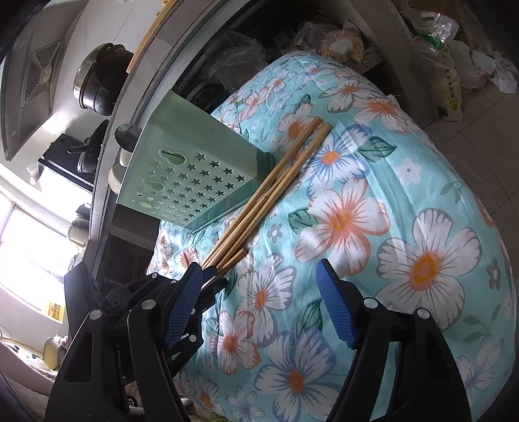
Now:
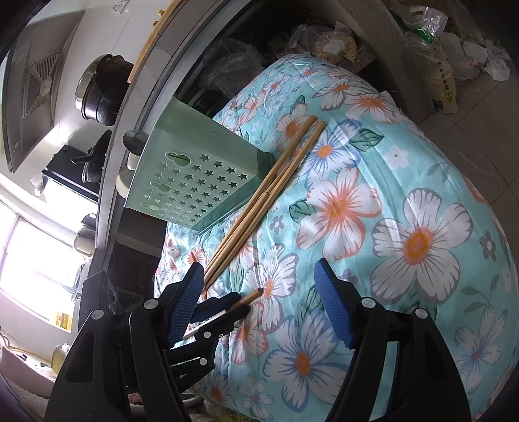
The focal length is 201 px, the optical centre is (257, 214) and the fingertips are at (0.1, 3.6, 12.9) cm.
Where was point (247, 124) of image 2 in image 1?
[247, 121]
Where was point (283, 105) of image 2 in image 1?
[287, 104]
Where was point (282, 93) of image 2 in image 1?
[286, 91]
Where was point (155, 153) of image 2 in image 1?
[148, 150]
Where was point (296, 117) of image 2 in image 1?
[300, 117]
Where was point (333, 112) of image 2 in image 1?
[340, 114]
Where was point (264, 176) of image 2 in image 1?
[263, 179]
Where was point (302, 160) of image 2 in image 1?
[305, 164]
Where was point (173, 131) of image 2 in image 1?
[168, 127]
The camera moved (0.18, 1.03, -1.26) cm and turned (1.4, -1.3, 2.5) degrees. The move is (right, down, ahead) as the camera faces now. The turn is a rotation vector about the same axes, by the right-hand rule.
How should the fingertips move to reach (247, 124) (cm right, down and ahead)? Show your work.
In image 1: (247, 121)
Lens distortion: small
Corrected for the turn = (247, 121) rotated by (-1.4, 1.3, -2.5) degrees = (248, 127)
Parallax in y = 127 - 124 = 3 px, too small to triangulate
Estimated depth: about 31.3 cm
Right of the camera: about -1.7 cm
Down from the camera: about -15.1 cm
From the fingertips = (right, down, depth) - fingertips = (-1.7, -15.1, 31.3) - (0.1, 3.6, 12.9) = (-1.8, -18.7, 18.4) cm
Would closing now pinch that exact spot? no
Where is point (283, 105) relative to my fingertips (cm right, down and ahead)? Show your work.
In image 1: (287, 104)
Lens distortion: too large to triangulate
Estimated depth: about 24.8 cm
Right of the camera: about 3.6 cm
Down from the camera: about -15.1 cm
From the fingertips = (right, down, depth) - fingertips = (3.6, -15.1, 24.8) - (0.1, 3.6, 12.9) = (3.5, -18.7, 11.9) cm
Would closing now pinch that exact spot? no
